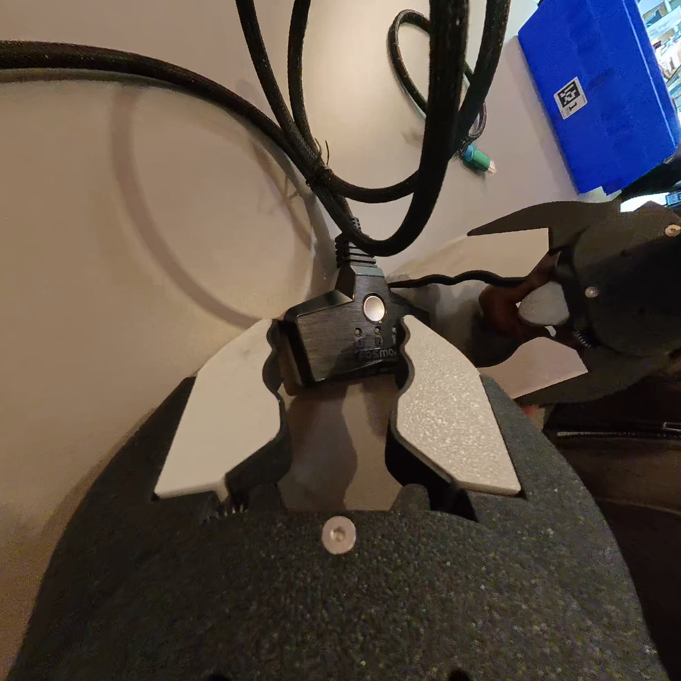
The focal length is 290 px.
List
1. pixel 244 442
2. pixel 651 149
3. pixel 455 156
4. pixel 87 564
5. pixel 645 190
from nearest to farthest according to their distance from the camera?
pixel 87 564 < pixel 244 442 < pixel 455 156 < pixel 651 149 < pixel 645 190

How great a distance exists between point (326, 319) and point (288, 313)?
0.061 feet

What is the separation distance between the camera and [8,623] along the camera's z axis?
8.6cm

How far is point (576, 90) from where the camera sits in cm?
41.4

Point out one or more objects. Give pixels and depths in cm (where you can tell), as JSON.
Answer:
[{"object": "green plug", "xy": [479, 162], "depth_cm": 27.9}, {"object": "black switch box", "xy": [331, 342], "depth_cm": 14.0}, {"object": "thick black braided cable", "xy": [255, 113]}, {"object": "pale table", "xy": [73, 258], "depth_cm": 10.9}, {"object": "blue bin", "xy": [608, 92], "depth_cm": 39.1}]

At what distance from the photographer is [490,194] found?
0.980ft

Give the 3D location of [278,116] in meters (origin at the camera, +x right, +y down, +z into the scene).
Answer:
(-0.033, -0.119, 0.152)

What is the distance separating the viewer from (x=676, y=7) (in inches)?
138.39

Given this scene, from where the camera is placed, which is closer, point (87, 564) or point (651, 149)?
point (87, 564)

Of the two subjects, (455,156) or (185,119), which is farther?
(455,156)

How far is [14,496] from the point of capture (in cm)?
9.0

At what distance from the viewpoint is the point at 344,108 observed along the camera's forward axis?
20.4 cm

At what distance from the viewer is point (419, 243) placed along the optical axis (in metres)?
0.22

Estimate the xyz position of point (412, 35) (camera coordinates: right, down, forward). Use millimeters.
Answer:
(69, -291, 272)

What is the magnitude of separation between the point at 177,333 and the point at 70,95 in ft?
0.35

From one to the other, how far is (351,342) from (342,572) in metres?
0.11

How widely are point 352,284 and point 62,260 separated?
4.70 inches

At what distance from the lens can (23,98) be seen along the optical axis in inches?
4.30
